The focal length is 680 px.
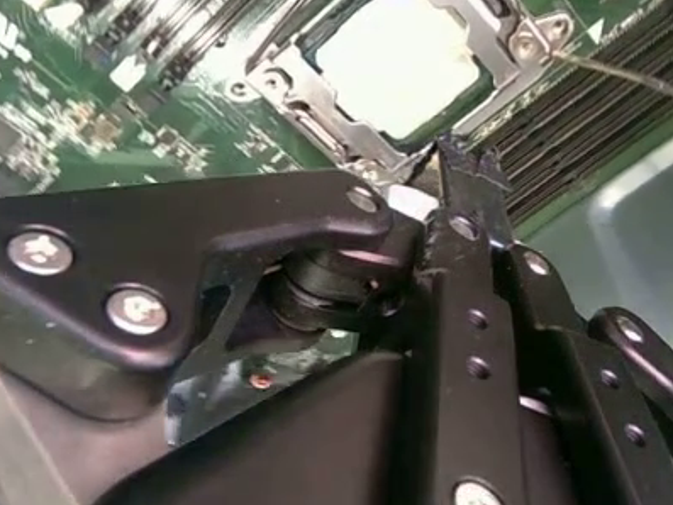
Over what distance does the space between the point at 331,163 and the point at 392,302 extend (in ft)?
0.46

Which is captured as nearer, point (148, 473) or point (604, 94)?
point (148, 473)

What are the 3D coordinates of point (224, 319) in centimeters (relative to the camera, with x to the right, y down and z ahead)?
(-1.6, 0.9, 9.9)

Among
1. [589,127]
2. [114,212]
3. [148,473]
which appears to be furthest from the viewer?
[589,127]

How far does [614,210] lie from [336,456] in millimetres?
202

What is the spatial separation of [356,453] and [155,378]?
0.02 metres

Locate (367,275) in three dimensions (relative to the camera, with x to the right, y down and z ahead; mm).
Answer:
(5, 4, 110)

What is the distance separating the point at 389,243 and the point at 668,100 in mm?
163

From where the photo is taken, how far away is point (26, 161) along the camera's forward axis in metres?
0.25

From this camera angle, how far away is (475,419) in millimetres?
74

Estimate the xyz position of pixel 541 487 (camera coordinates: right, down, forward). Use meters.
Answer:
(0.024, 0.027, 0.078)

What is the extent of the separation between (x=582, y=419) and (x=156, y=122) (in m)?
0.19

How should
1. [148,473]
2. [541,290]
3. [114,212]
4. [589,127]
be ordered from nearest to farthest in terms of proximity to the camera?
[148,473], [114,212], [541,290], [589,127]

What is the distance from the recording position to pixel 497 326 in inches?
3.66

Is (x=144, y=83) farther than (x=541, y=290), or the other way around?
(x=144, y=83)

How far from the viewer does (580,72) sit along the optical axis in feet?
0.72

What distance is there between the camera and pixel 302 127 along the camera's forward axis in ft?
0.76

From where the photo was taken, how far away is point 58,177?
254mm

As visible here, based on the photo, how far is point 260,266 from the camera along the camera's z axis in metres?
0.10

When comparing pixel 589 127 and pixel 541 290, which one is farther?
pixel 589 127

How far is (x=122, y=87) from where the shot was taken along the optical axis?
0.21 meters

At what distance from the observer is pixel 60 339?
6.8 centimetres

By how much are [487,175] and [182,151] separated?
0.13m
